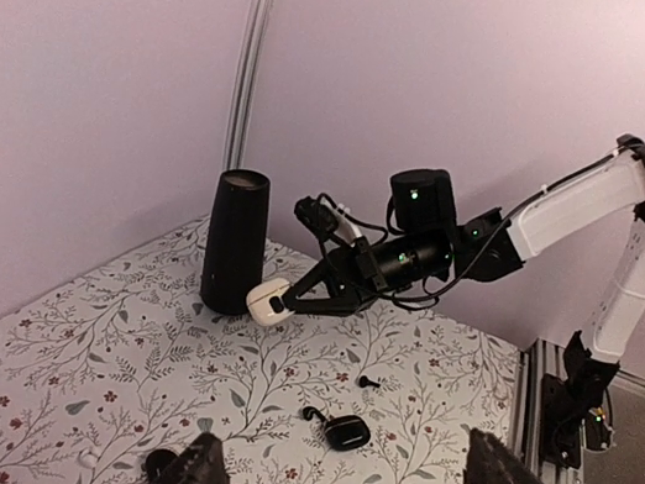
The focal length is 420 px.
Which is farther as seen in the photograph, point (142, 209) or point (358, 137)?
point (358, 137)

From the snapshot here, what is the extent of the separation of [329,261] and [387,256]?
64mm

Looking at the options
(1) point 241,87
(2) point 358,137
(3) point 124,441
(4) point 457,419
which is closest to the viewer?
(3) point 124,441

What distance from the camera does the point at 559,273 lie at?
68.8cm

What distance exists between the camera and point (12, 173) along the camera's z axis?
0.454m

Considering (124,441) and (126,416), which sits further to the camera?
(126,416)

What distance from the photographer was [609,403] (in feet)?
1.937

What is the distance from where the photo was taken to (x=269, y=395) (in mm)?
516

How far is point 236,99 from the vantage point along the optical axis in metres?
0.835

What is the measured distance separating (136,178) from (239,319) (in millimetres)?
302

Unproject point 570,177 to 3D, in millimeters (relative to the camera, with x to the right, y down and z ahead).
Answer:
(284, -75, 423)

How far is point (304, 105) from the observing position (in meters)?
0.801

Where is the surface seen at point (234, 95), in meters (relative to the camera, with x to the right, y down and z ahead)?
(-0.186, -0.304, 0.832)

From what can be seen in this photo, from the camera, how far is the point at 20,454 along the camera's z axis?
339mm

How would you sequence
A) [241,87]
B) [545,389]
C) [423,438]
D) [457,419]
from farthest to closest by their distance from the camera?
[241,87], [545,389], [457,419], [423,438]

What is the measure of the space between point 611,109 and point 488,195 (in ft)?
0.875

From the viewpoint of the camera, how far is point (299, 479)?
41.5 cm

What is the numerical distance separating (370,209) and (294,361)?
352 mm

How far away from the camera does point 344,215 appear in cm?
47.9

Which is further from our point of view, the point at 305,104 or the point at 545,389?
the point at 305,104

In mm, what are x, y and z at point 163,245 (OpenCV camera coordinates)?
(-303, 6, 767)

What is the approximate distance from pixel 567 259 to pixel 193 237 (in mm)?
717

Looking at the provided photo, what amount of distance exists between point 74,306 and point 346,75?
61.1 centimetres
